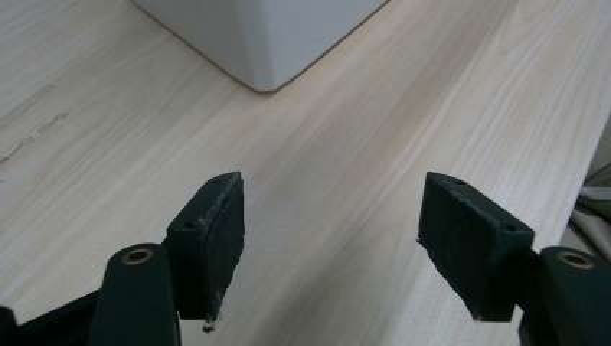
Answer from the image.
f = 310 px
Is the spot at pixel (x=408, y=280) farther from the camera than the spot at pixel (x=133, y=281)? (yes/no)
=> Yes.
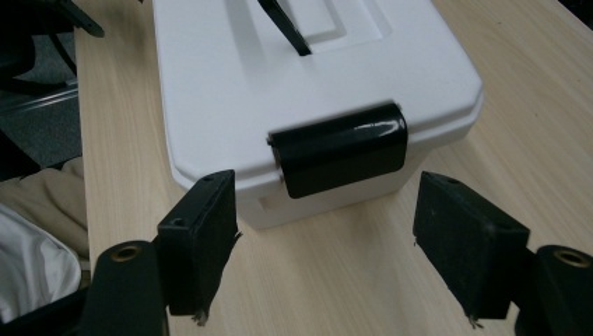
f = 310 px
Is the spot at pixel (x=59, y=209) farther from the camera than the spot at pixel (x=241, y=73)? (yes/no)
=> Yes.
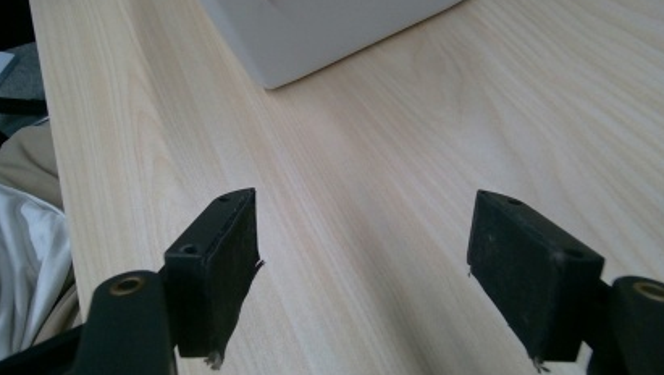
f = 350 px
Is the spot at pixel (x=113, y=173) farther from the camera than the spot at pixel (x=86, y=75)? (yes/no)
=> No.
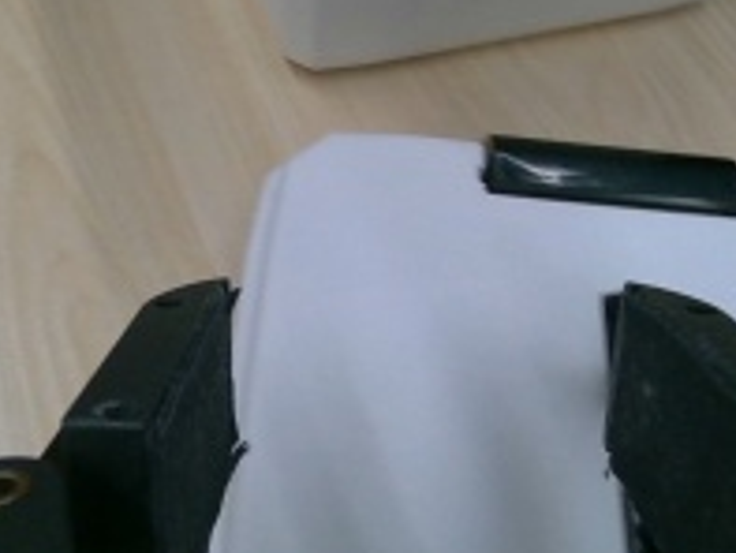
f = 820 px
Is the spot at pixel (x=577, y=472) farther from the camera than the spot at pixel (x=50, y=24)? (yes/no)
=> No.
